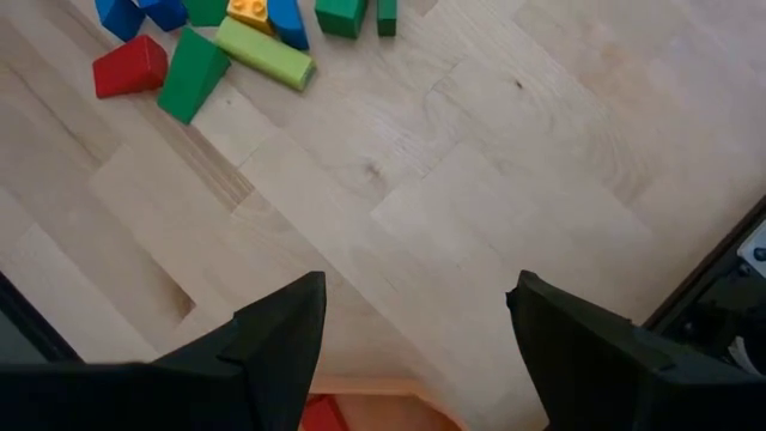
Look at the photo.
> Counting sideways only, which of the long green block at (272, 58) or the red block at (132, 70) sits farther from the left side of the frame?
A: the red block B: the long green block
B
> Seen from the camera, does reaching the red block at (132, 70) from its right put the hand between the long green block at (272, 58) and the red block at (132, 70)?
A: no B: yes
B
